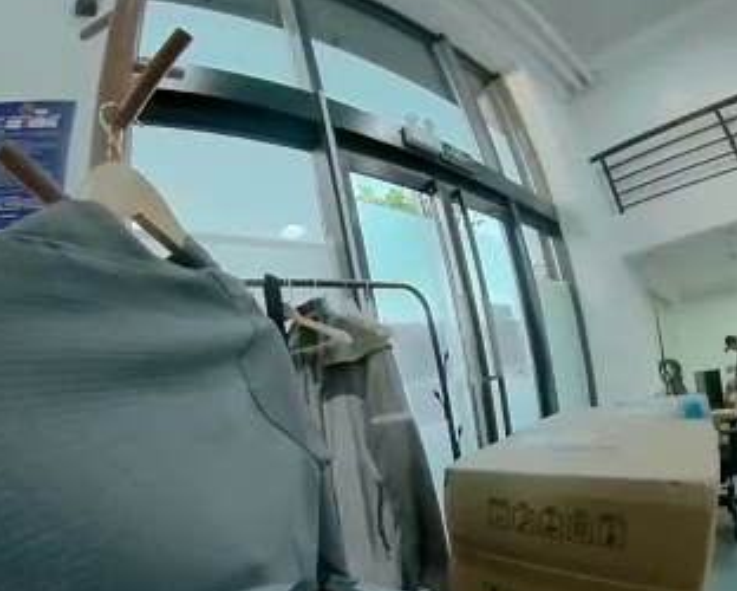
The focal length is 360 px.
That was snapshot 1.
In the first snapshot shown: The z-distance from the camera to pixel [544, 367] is 253 centimeters.
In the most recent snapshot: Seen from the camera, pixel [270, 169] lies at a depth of 168 centimeters.
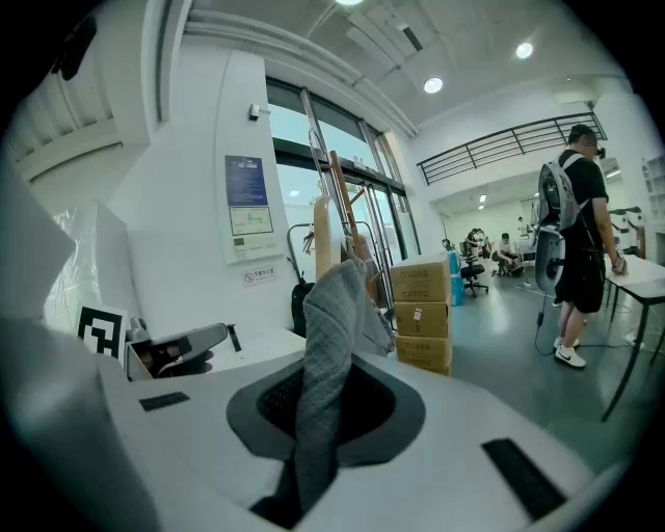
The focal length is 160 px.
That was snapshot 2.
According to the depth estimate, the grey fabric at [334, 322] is 9 centimeters from the camera.
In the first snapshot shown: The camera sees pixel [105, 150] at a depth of 25 centimeters.
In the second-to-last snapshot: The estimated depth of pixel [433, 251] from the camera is 214 centimeters.
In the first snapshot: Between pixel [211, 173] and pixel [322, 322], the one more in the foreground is pixel [322, 322].
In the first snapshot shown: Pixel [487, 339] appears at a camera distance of 212 centimeters.
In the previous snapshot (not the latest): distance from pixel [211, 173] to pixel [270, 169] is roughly 30 centimeters
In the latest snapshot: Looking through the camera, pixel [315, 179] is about 193 centimeters away.
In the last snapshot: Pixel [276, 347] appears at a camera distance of 82 centimeters.
